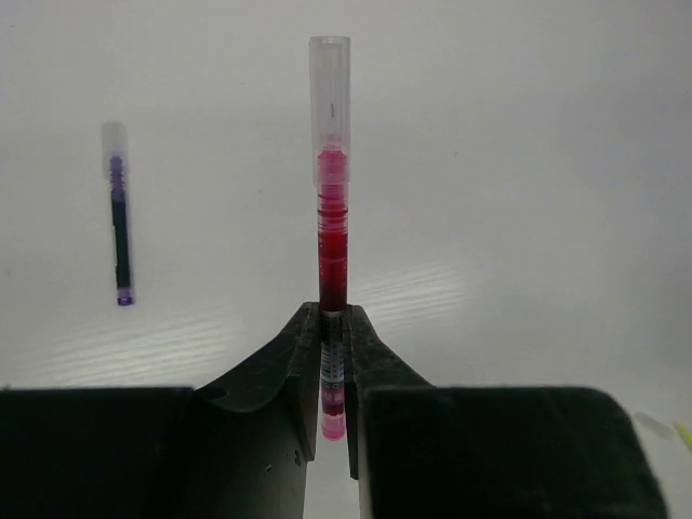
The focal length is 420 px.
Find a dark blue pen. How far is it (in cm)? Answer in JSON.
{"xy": [111, 130], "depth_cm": 32.3}
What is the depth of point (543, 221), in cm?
40.0
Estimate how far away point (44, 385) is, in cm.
28.0
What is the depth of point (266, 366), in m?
0.090
